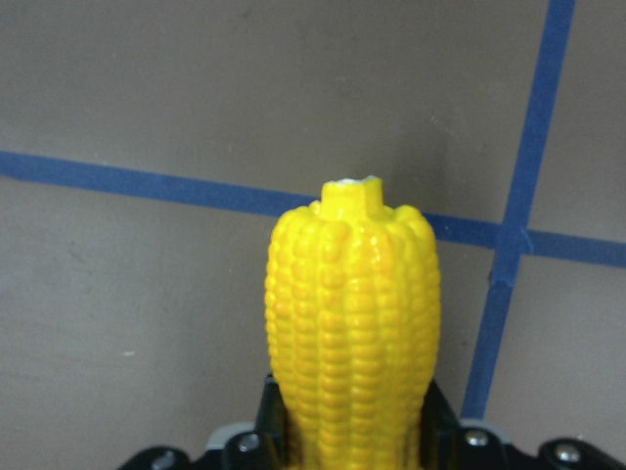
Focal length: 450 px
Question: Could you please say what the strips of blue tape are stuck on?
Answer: The grey surface

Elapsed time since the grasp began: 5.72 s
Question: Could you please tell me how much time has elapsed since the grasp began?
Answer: 5.72 s

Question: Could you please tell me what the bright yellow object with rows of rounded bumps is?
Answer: It is a toy or model ear of corn.

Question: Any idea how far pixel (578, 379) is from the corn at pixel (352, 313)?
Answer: 129 mm

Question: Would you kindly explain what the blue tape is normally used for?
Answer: Tape like this is normally used for marking lines or masking off areas.

